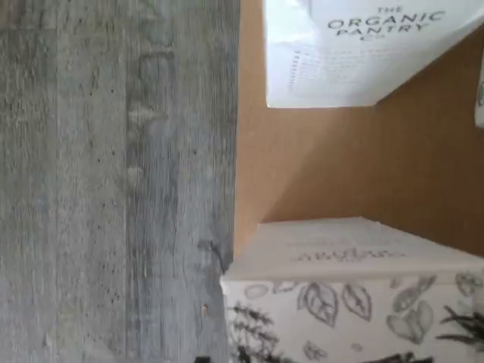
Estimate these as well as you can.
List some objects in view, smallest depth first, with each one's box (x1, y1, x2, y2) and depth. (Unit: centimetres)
1. white leaf-print box: [221, 218, 484, 363], 10.1 cm
2. white paper packet: [264, 0, 484, 108], 15.4 cm
3. brown cardboard box: [235, 0, 484, 254], 28.5 cm

